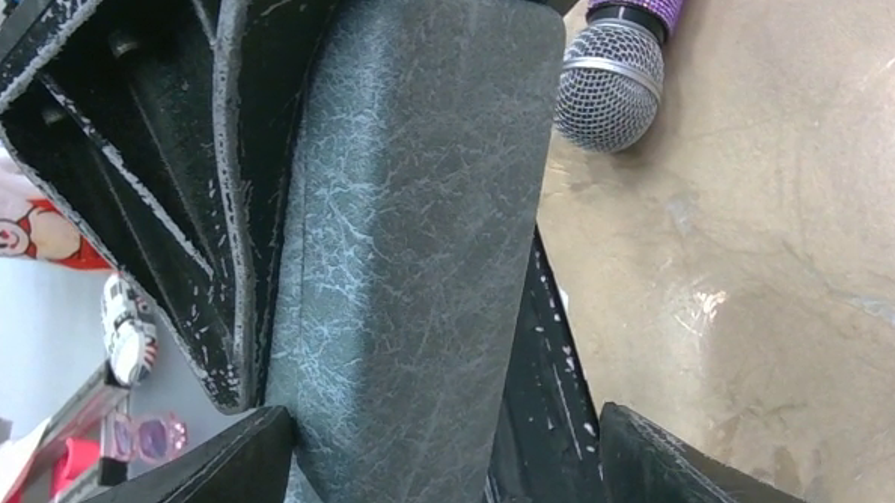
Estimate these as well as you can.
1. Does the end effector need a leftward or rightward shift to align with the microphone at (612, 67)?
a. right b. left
a. right
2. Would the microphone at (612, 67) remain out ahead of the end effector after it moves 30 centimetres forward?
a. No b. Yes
a. No
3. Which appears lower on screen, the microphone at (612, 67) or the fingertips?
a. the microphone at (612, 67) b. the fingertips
b. the fingertips
